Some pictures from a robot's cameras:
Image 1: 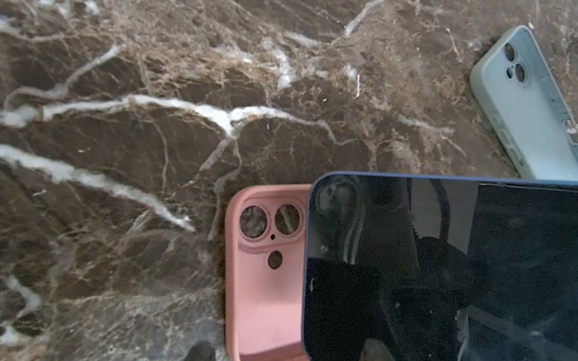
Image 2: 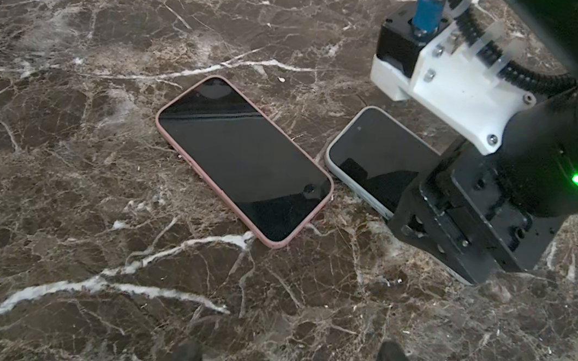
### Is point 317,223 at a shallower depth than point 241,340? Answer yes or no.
no

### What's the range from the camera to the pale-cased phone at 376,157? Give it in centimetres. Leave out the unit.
31.2

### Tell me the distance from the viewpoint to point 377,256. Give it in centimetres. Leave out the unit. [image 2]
28.3

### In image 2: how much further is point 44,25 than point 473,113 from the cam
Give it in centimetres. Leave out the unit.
14.9

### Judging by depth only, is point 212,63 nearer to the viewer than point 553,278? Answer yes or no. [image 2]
no

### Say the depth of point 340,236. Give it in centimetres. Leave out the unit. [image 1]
13.9

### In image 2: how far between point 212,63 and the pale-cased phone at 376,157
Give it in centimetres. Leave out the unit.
17.8

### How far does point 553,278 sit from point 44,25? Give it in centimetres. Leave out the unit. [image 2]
49.5

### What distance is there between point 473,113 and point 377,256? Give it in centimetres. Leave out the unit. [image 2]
12.6

